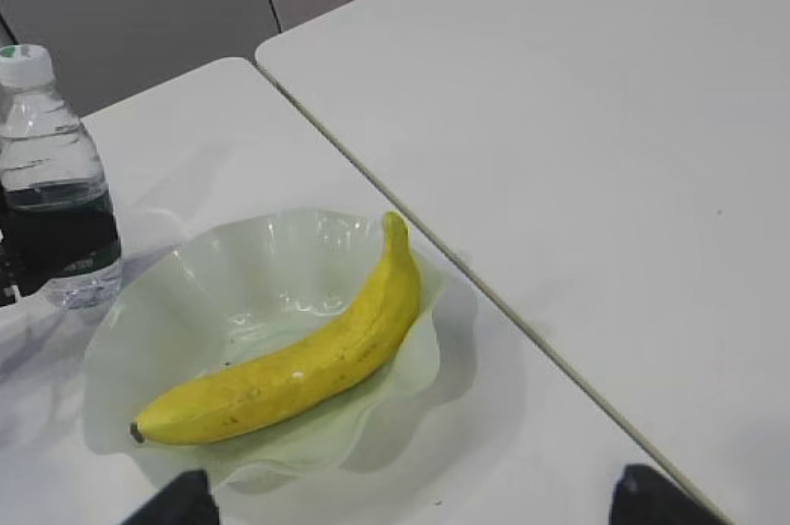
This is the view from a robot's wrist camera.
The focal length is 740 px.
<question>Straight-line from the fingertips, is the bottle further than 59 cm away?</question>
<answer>no</answer>
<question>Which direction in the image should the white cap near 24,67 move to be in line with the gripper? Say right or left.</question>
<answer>right</answer>
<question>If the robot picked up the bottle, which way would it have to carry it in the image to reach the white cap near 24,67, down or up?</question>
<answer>up</answer>
